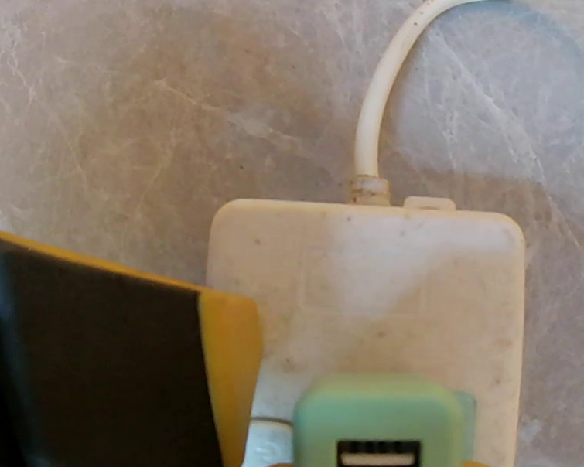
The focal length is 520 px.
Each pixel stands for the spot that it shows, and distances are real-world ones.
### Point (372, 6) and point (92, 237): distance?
They're about 12.4 centimetres apart.

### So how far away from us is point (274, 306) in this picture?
Somewhere near 12.1 centimetres.

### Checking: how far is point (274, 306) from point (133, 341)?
Estimated: 5.4 centimetres.

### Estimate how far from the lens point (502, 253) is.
11.5 centimetres.

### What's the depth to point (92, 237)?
Roughly 16.5 centimetres from the viewpoint.

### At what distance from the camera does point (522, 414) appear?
Estimated at 13.6 centimetres.

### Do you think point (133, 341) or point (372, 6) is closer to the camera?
Point (133, 341), I think.

